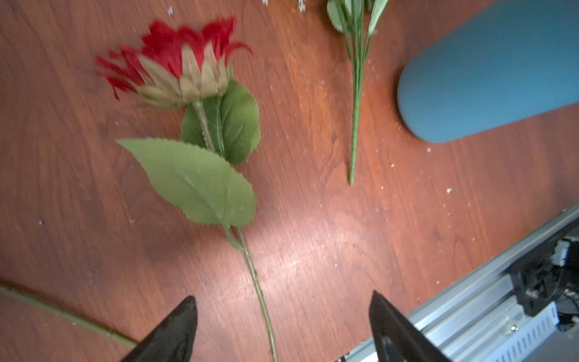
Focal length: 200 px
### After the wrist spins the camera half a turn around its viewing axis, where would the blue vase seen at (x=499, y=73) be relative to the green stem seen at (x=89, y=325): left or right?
left

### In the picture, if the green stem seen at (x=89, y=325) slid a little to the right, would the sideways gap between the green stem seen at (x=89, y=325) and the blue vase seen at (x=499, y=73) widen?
no

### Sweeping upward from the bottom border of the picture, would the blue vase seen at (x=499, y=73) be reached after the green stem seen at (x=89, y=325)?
yes

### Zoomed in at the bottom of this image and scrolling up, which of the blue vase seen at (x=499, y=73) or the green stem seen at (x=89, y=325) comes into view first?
the green stem

